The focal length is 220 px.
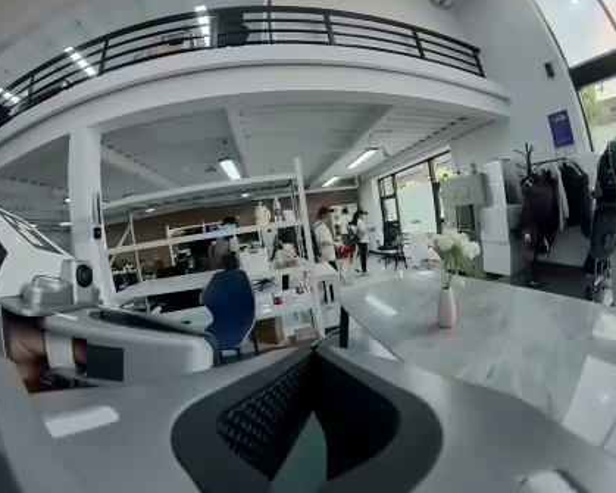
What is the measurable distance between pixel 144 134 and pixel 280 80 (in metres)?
2.067

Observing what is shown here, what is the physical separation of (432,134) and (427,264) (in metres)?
2.865

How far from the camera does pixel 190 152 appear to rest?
3392 mm

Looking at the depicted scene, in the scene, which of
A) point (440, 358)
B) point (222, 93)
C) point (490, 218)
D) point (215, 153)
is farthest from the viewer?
point (215, 153)

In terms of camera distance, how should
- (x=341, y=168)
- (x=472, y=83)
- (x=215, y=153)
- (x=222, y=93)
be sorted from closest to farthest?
(x=222, y=93) < (x=472, y=83) < (x=215, y=153) < (x=341, y=168)

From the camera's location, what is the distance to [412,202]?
4.781 meters

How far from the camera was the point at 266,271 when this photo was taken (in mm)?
1994

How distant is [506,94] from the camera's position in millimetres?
2250

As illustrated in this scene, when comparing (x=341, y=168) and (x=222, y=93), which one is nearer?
(x=222, y=93)

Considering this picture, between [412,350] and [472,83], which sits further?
[472,83]

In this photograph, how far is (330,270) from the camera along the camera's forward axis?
297.3cm

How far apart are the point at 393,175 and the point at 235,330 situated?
4.649 m

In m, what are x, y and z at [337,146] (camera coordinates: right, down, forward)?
(0.589, -2.041, 4.269)

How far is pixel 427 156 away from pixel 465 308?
4989mm

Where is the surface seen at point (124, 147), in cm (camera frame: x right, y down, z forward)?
(-272.7, -142.2, 260.4)

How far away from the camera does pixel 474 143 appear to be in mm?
3265

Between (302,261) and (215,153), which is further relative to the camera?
(215,153)

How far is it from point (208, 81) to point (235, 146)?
1919 mm

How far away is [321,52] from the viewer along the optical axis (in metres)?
1.736

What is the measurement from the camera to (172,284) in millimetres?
2041

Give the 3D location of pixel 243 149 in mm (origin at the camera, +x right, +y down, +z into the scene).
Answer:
(-1028, -1521, 3278)

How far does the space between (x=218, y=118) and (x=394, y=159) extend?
12.659 ft

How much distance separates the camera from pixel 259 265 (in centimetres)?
200.0
